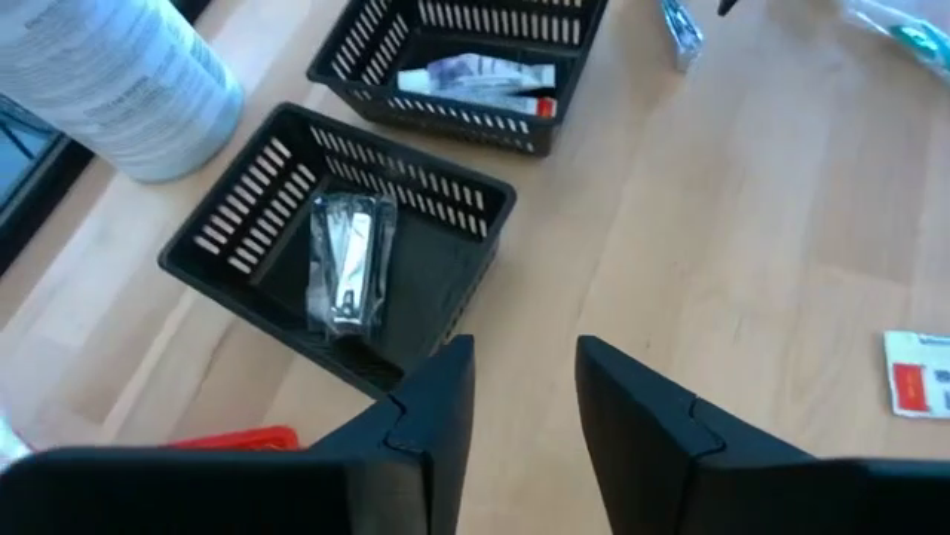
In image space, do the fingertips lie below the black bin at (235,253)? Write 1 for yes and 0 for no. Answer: 1
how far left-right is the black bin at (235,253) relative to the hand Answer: left: 15.1 centimetres
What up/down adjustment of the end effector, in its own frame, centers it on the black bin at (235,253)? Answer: down: 2.8 centimetres
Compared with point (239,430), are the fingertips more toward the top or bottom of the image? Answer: top
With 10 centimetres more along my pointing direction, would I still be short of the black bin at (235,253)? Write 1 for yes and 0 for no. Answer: 1
